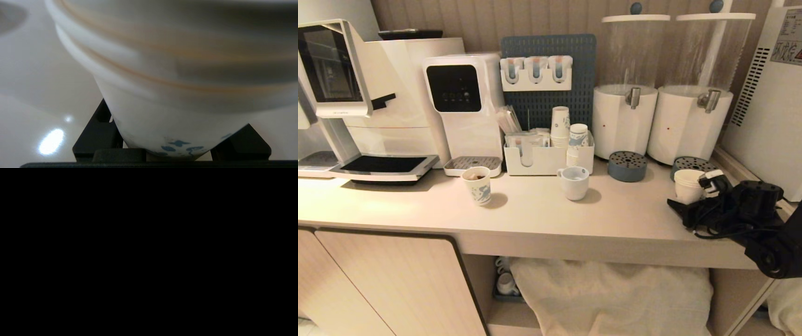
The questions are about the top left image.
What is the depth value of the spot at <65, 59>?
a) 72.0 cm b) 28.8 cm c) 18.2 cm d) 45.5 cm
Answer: c
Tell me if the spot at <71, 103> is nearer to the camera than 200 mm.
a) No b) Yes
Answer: b
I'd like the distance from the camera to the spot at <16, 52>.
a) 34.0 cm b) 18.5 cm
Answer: b
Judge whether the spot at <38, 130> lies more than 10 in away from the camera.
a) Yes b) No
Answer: b
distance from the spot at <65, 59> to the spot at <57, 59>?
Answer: 0.9 cm.
